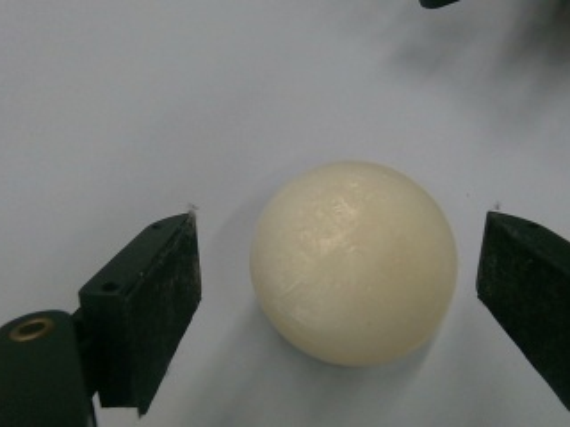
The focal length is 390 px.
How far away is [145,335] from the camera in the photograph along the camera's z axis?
2.83 inches

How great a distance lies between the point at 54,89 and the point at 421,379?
0.696 feet

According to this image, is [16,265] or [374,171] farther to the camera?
[16,265]

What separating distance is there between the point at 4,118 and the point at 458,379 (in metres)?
0.23

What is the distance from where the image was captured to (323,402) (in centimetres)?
12.8

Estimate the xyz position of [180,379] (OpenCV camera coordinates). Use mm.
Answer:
(-36, 57, 134)

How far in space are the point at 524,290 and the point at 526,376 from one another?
70 millimetres

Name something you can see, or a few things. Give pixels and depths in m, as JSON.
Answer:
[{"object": "cream ball", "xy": [355, 262], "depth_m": 0.112}]

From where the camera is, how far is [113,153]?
17.8 centimetres

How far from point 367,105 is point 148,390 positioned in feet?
0.50

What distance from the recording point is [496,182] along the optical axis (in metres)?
0.16

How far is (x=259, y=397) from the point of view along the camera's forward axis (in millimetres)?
130

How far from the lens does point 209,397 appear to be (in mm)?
131

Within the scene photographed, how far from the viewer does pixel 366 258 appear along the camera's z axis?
0.11 m

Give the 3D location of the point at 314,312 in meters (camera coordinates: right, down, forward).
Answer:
(0.008, 0.028, 0.109)

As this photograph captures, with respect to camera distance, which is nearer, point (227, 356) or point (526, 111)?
point (227, 356)

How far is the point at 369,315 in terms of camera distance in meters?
0.11

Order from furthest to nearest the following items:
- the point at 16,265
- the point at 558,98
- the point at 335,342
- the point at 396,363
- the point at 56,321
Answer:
the point at 558,98
the point at 16,265
the point at 396,363
the point at 335,342
the point at 56,321
